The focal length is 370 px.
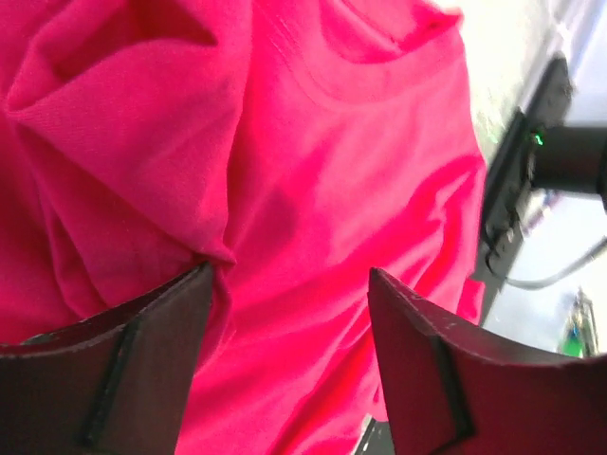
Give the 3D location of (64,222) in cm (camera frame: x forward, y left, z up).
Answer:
(10.8, 7.0, 0.2)

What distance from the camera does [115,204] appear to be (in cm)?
11.6

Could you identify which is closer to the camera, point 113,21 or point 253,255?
point 113,21

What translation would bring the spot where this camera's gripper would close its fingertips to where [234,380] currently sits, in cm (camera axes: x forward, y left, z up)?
(1.3, 2.4, -4.9)

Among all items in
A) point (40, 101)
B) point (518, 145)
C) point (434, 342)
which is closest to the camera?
point (434, 342)

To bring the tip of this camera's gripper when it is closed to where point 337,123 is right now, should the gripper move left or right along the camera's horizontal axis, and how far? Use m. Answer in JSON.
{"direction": "right", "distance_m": 0.022}

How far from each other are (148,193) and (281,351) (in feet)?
0.325

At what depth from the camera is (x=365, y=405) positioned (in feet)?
0.744

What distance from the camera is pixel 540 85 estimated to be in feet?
1.134

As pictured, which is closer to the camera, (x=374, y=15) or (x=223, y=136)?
(x=223, y=136)

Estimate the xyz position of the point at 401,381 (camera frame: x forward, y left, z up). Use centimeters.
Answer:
(9.6, -2.6, -4.0)

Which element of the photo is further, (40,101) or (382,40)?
(382,40)

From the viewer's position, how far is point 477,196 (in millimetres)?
260

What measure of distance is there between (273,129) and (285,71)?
23 mm

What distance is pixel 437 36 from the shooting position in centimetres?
20.3

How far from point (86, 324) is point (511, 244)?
0.382 meters

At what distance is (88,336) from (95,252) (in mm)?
43

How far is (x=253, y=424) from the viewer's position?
0.174 meters

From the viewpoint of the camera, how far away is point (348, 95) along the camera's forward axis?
169mm

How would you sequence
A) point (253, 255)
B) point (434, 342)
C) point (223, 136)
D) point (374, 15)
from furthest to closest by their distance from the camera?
point (374, 15), point (253, 255), point (223, 136), point (434, 342)

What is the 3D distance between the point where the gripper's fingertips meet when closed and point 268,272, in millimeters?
10

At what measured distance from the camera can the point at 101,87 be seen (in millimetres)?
103

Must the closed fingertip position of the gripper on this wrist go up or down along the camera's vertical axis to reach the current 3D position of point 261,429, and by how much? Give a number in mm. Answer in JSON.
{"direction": "down", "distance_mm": 80}

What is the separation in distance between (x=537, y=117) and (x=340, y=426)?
0.318 m

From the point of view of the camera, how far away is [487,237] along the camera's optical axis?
1.064 ft

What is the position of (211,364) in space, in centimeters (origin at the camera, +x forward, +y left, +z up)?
(15.2, 3.7, -5.5)

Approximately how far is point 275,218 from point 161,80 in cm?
6.6
